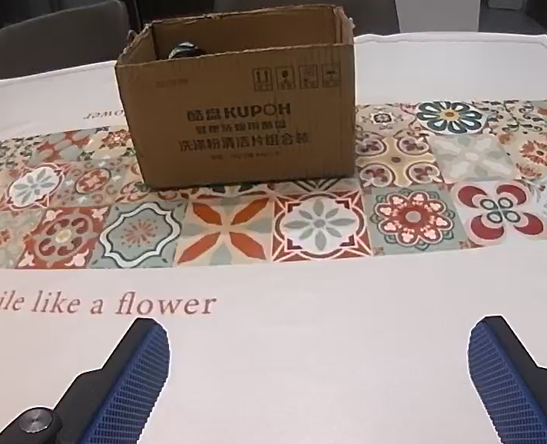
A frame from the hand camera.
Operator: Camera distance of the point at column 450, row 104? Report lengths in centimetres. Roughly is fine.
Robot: Close to 62 cm.
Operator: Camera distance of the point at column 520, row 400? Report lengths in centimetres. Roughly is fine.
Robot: Close to 9 cm.
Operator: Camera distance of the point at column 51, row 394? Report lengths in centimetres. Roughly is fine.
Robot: Close to 34 cm.
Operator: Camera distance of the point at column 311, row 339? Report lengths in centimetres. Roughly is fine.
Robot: Close to 36 cm.
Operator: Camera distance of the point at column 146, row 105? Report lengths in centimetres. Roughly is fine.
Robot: Close to 46 cm.
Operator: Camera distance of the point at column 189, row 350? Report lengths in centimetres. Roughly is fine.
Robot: Close to 36 cm.
